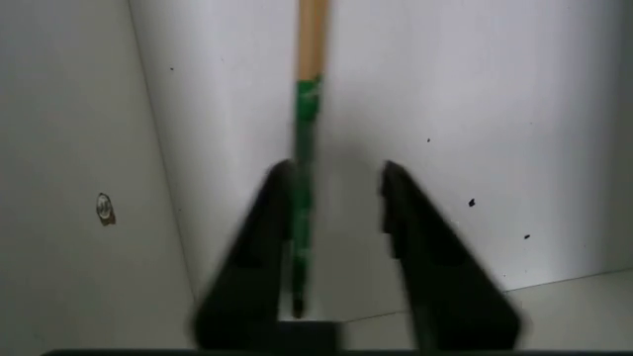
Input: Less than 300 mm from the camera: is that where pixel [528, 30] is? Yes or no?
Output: Yes.
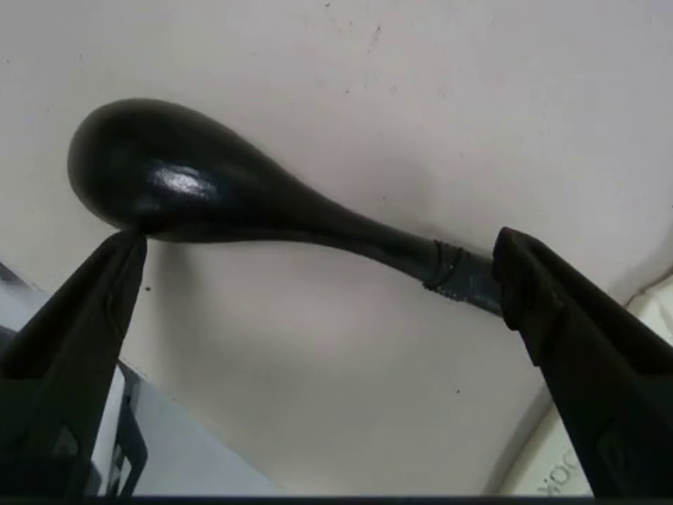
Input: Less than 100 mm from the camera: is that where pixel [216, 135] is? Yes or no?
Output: No.
